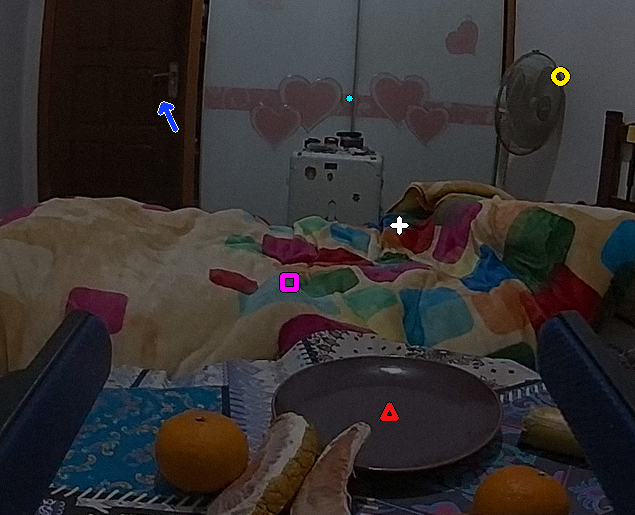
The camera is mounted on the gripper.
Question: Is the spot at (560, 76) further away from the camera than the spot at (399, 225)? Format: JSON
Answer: {"result": true}

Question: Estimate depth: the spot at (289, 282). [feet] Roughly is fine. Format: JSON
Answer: {"result_ft": 3}

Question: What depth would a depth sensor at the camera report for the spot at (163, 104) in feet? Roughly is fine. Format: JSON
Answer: {"result_ft": 9}

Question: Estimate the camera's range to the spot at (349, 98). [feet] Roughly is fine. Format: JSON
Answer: {"result_ft": 7}

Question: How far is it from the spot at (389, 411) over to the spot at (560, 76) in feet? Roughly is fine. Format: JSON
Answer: {"result_ft": 6}

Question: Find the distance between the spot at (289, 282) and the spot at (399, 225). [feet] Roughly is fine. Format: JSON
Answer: {"result_ft": 2}

